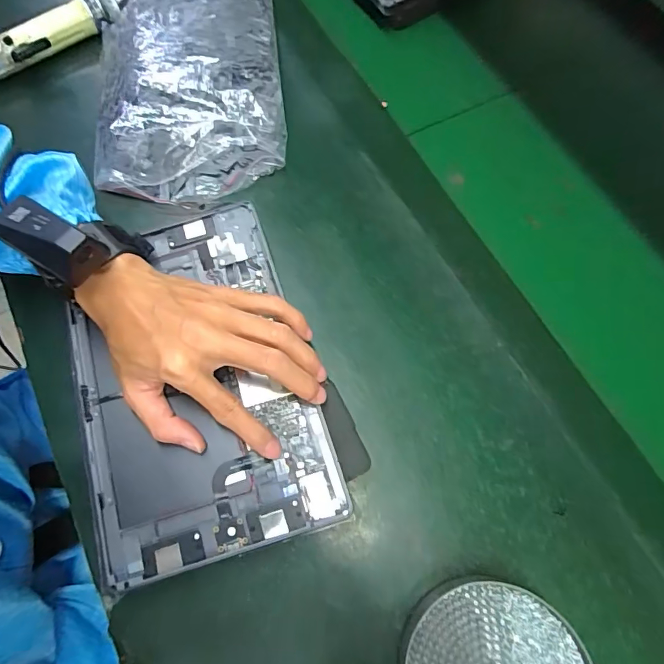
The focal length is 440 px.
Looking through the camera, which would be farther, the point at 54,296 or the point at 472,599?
the point at 54,296

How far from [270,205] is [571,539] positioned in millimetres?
350

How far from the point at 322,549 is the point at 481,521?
11.4cm

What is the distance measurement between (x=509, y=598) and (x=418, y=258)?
253 millimetres

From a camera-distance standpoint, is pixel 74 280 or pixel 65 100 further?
pixel 65 100

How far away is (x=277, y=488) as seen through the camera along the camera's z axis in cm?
30.2

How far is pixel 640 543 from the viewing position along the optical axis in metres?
0.329

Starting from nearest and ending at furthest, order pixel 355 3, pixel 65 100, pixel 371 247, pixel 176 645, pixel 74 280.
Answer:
pixel 74 280 < pixel 176 645 < pixel 371 247 < pixel 65 100 < pixel 355 3

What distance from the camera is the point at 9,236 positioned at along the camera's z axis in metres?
0.251

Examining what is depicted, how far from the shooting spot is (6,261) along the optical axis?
0.286 meters

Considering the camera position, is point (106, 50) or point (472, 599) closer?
point (472, 599)

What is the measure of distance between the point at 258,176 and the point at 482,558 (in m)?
0.357

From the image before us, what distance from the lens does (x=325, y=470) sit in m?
0.307

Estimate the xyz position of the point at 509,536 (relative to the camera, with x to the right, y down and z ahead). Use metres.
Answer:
(0.122, 0.142, 0.324)

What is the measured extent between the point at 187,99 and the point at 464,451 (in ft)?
1.273

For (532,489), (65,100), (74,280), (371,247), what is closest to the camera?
(74,280)

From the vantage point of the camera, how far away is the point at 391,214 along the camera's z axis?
1.319ft

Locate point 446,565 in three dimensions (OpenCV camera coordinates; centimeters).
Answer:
(7.7, 16.1, 31.7)

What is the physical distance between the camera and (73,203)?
0.986 feet

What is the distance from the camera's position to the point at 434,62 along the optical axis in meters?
0.497

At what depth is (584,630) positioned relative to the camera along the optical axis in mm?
306

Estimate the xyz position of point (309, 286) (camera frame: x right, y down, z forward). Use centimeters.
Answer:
(-2.1, -3.9, 37.6)

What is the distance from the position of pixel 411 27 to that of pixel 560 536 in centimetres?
50.5
